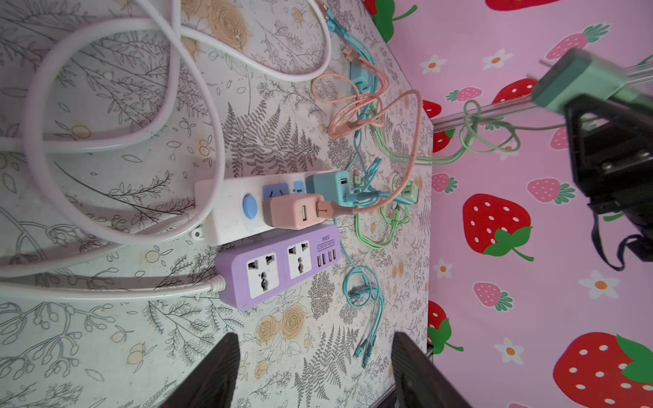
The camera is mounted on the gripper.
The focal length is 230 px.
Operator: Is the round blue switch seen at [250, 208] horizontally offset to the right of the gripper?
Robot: No.
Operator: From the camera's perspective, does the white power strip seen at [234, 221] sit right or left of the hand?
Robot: Left.
